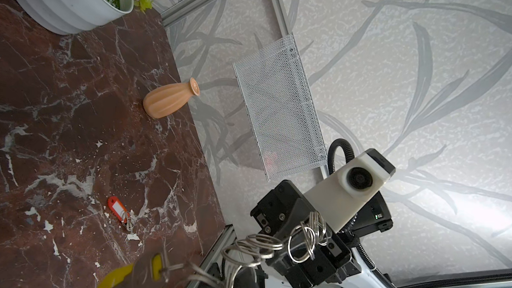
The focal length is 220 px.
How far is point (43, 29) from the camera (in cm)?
32.1
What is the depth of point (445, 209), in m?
0.622
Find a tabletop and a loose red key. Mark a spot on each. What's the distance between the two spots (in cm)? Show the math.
Tabletop: at (20, 124), depth: about 26.1 cm
Loose red key: at (118, 210), depth: about 35.6 cm
Offset across the image: about 13.6 cm
Depth offset = 35.6 - 26.1 = 9.5 cm
Distance = sqrt(offset across the image^2 + depth offset^2) = sqrt(13.6^2 + 9.5^2) = 16.6 cm
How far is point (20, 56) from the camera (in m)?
0.280
